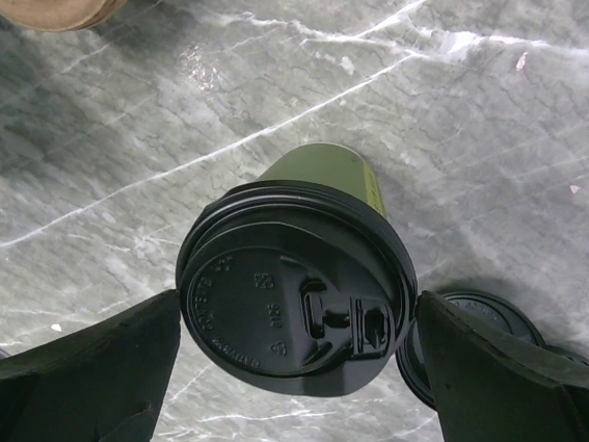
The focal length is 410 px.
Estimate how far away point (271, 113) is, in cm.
22.7
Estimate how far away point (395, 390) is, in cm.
32.3
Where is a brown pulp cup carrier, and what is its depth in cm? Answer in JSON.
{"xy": [54, 20], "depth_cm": 15.9}
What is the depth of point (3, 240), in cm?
30.3
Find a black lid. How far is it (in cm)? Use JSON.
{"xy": [297, 280], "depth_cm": 13.4}
